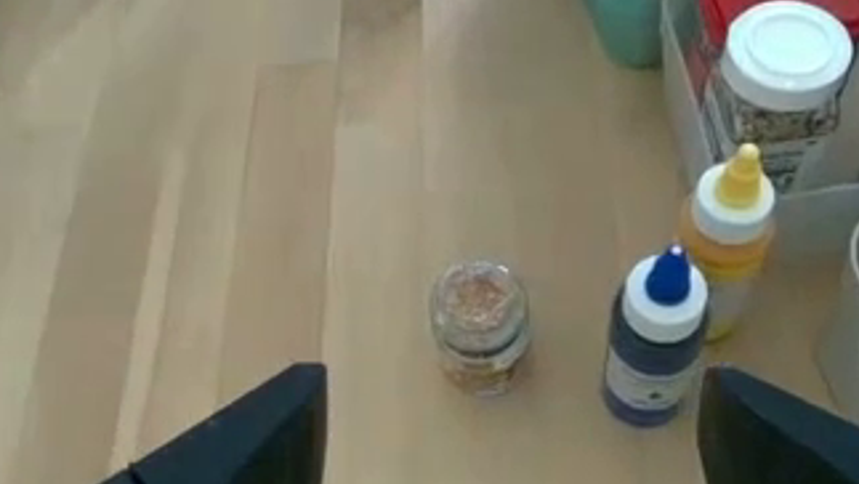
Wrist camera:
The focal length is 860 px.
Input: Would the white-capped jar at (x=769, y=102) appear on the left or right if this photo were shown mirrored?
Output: left
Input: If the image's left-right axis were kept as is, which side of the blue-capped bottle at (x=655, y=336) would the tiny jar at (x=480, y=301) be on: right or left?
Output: left
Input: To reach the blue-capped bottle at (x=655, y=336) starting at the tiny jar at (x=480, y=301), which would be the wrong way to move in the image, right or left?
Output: left
